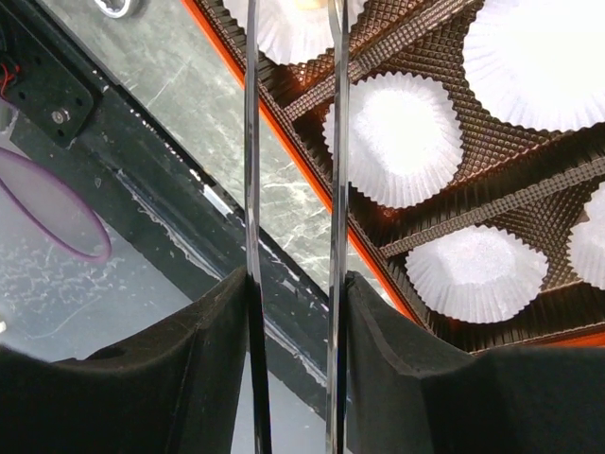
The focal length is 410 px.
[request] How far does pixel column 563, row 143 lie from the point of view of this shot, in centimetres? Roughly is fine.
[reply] 22 cm
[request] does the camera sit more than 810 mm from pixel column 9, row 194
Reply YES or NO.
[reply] NO
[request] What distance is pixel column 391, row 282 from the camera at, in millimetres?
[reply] 266 mm
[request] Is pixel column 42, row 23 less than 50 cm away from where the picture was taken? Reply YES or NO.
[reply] YES
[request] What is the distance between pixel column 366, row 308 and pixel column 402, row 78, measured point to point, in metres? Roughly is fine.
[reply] 0.16 m
